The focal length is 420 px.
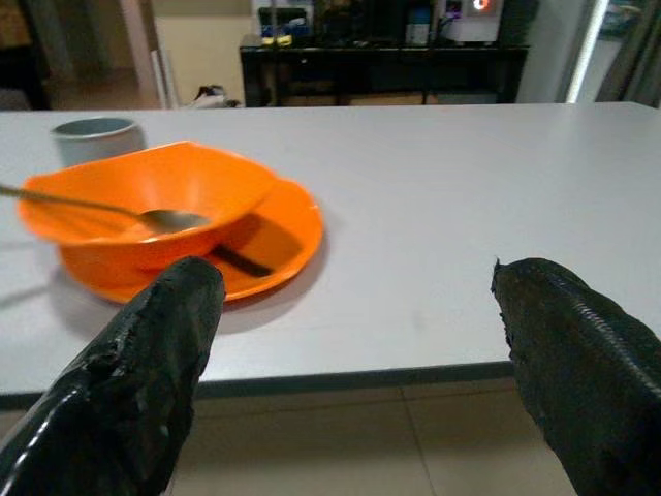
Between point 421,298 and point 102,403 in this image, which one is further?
point 421,298

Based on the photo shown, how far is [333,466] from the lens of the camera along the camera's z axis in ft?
2.771

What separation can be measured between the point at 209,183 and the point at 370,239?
6.00 inches

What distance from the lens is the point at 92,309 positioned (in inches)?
11.18

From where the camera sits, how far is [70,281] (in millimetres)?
309

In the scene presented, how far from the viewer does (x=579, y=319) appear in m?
0.071

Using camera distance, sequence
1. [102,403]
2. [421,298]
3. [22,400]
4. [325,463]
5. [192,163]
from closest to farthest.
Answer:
[102,403], [22,400], [421,298], [192,163], [325,463]

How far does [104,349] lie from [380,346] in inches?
8.31

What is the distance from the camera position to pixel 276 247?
33.9 cm

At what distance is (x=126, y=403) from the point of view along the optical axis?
6.0 centimetres

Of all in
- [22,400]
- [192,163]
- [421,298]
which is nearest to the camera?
[22,400]

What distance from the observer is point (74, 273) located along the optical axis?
0.964 ft

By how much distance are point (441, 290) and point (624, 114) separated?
2.664 feet

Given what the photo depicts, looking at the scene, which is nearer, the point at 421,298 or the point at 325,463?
the point at 421,298

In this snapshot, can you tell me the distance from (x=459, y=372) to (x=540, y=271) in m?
0.183

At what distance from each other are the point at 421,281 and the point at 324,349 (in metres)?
0.100

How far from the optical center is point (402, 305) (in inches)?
11.40

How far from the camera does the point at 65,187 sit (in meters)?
0.330

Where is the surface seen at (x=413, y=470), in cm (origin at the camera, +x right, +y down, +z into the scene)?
(17.1, 45.3, 84.2)

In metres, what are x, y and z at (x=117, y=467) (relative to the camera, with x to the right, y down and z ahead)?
(-0.031, 0.032, 0.061)

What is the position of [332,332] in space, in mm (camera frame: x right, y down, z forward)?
(2, 55, 267)

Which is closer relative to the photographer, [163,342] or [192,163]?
[163,342]
